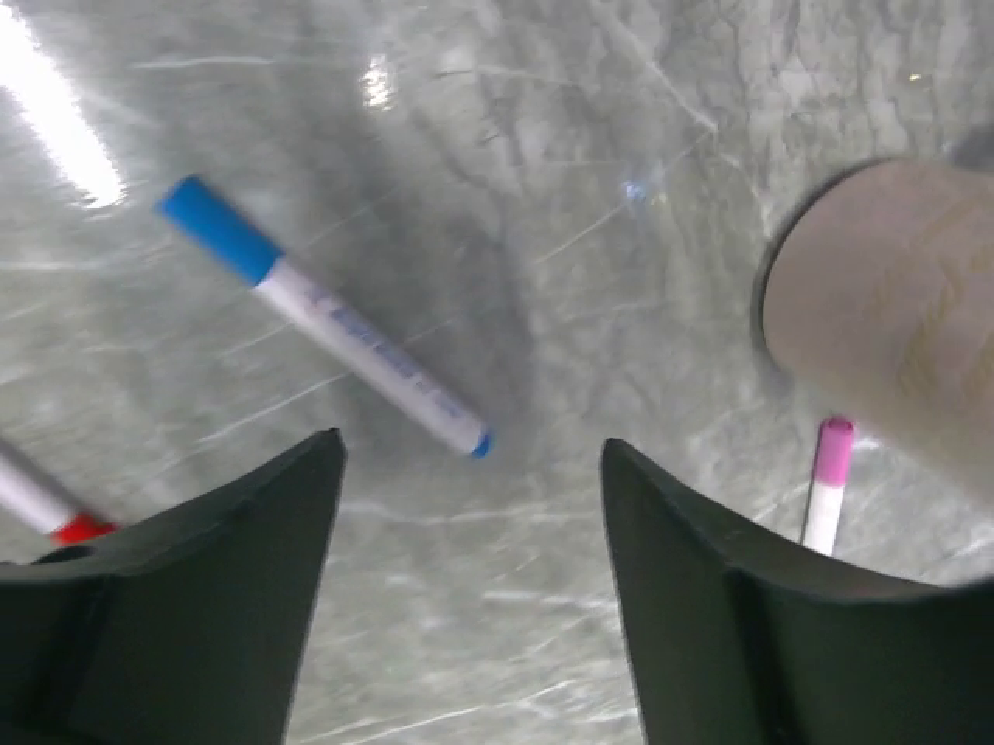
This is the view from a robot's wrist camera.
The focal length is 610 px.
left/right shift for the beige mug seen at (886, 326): right by 11.4 centimeters
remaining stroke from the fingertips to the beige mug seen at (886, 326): 3.7 centimeters
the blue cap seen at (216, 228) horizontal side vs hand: left
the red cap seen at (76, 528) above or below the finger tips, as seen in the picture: below
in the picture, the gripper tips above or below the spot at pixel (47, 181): below
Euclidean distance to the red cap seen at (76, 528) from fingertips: 13.2 centimeters
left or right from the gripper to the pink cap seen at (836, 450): right
